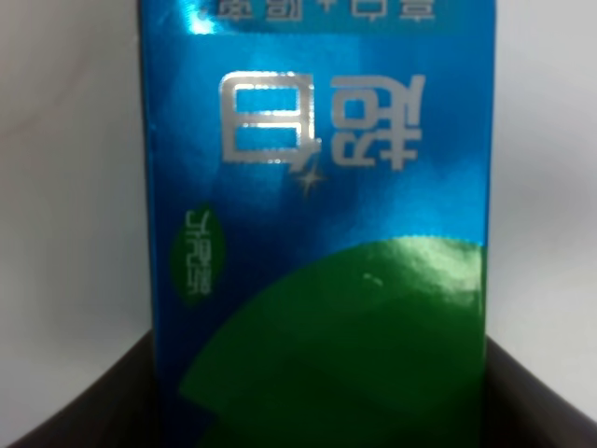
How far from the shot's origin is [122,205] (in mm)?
134

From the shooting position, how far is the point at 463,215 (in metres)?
0.085

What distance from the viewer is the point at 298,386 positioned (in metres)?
0.087

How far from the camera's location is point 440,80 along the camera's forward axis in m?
0.082

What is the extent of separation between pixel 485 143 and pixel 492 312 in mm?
69

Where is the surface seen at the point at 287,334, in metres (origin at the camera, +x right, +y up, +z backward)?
(-0.002, -0.017, -0.086)

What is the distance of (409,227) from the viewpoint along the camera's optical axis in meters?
0.085

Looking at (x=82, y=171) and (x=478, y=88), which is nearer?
(x=478, y=88)

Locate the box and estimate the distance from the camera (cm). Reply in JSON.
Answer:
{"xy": [316, 234], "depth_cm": 8.4}

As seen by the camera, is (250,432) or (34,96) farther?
(34,96)

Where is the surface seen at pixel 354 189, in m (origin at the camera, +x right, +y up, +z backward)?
(0.008, 0.005, -0.083)

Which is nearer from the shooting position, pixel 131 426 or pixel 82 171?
pixel 131 426

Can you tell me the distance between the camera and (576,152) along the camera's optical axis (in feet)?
0.450

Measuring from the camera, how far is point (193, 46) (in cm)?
8.1

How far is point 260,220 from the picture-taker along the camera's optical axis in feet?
0.275

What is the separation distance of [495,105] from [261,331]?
0.277ft

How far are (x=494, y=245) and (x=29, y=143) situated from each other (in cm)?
11.2
